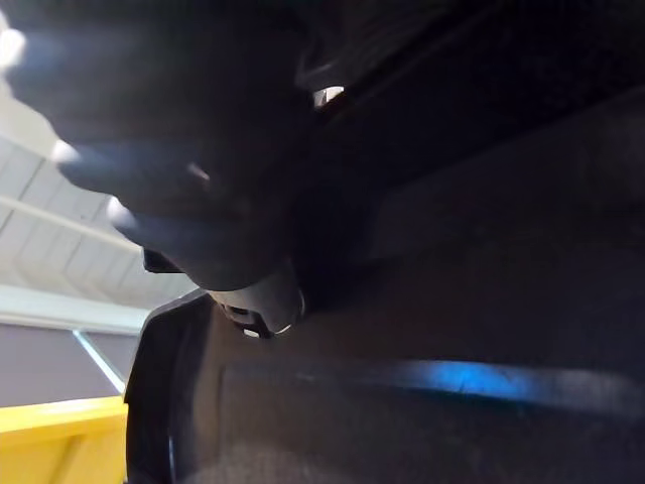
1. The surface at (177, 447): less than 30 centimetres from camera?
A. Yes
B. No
A. Yes
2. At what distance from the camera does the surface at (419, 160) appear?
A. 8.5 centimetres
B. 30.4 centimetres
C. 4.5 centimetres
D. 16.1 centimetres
A. 8.5 centimetres
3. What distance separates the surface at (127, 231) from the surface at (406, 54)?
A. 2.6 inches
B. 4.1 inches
A. 2.6 inches
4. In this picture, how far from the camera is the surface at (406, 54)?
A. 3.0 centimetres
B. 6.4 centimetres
B. 6.4 centimetres
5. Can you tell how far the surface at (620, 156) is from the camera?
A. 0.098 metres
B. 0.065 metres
B. 0.065 metres
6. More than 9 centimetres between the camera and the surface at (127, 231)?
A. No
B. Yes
A. No
